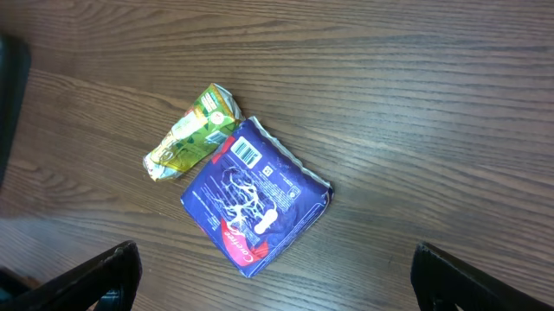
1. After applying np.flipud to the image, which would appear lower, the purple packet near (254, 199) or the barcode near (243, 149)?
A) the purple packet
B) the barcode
B) the barcode
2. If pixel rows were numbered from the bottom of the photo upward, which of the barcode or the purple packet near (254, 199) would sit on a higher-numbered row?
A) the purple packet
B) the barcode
B) the barcode
